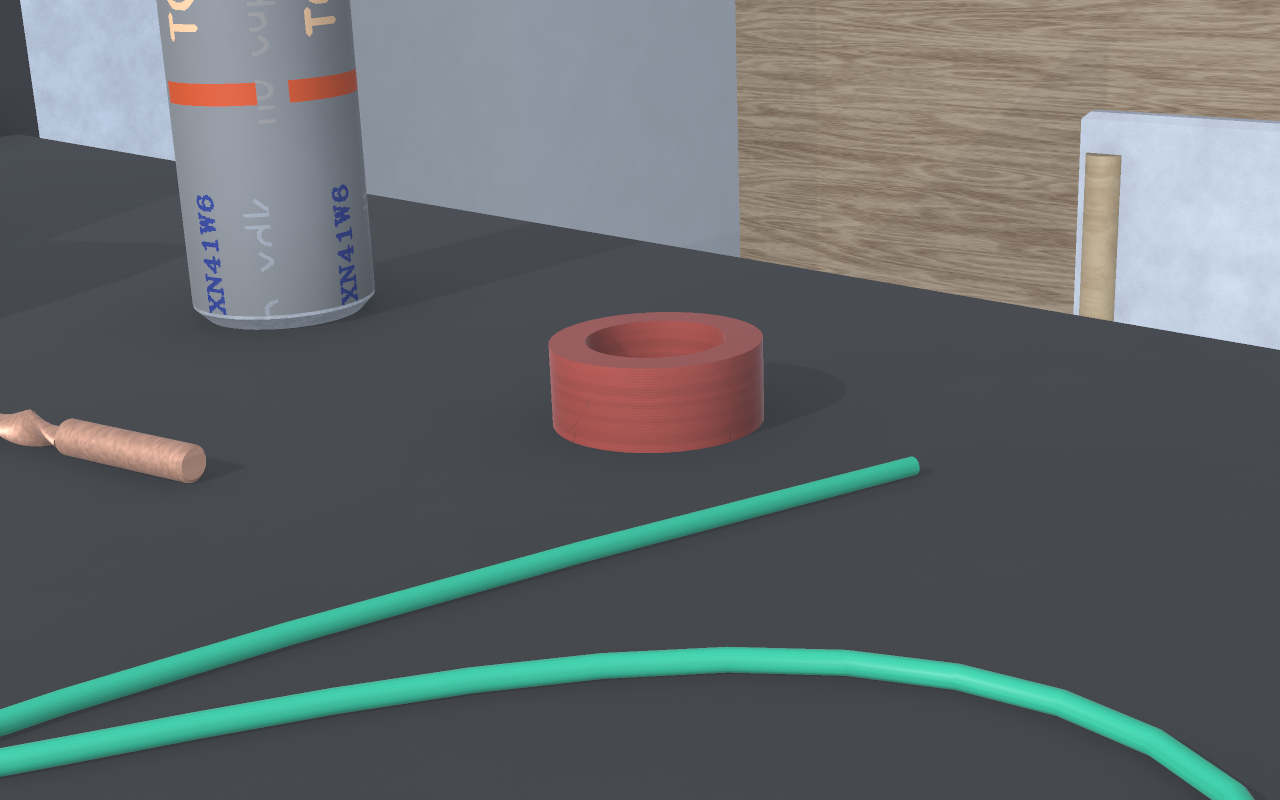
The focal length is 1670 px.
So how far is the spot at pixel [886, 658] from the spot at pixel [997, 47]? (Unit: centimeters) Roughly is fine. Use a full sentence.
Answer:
The distance from the spot at pixel [886, 658] to the spot at pixel [997, 47] is 340 cm.
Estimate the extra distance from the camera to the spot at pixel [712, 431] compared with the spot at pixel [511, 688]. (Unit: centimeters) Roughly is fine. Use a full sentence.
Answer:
From the viewpoint, the spot at pixel [712, 431] is farther than the spot at pixel [511, 688] by approximately 11 cm.
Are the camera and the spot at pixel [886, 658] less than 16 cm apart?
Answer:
No
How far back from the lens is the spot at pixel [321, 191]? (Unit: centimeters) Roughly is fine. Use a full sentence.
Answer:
Looking through the camera, the spot at pixel [321, 191] is about 47 cm away.
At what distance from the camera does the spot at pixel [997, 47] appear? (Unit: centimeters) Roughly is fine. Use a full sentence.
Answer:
Along the camera's viewing axis, the spot at pixel [997, 47] is 349 cm out.
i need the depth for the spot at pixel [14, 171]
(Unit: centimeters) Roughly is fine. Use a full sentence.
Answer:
The spot at pixel [14, 171] has a depth from the camera of 78 cm.
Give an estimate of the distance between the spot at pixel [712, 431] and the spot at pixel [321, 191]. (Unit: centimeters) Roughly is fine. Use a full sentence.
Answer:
The distance from the spot at pixel [712, 431] to the spot at pixel [321, 191] is 16 cm.
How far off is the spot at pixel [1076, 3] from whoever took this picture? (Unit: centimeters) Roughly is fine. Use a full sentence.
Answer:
The range from the camera to the spot at pixel [1076, 3] is 334 cm.
